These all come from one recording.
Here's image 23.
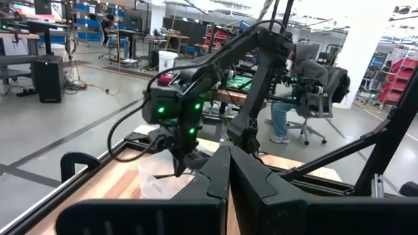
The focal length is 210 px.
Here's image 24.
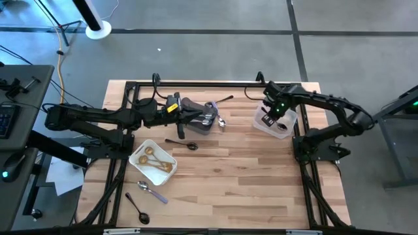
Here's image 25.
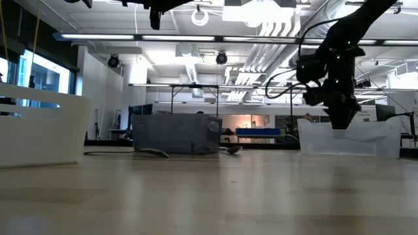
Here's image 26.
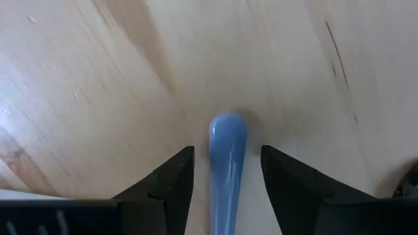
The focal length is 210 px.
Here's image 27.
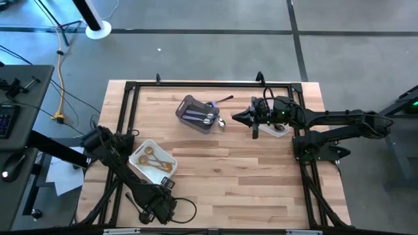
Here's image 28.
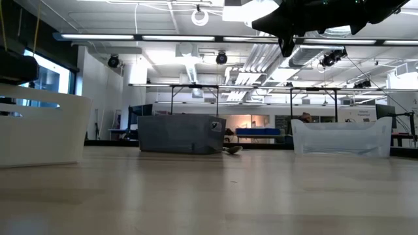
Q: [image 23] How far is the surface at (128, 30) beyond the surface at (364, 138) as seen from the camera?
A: The surface at (128, 30) is 4.52 m farther back.
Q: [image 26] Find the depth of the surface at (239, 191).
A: Roughly 0.12 m from the viewpoint.
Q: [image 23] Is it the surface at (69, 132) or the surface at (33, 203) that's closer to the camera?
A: The surface at (33, 203) is closest.
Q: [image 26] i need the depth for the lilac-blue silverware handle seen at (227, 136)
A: Somewhere near 0.11 m.
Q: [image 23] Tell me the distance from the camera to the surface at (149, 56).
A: Maybe 5.50 m.
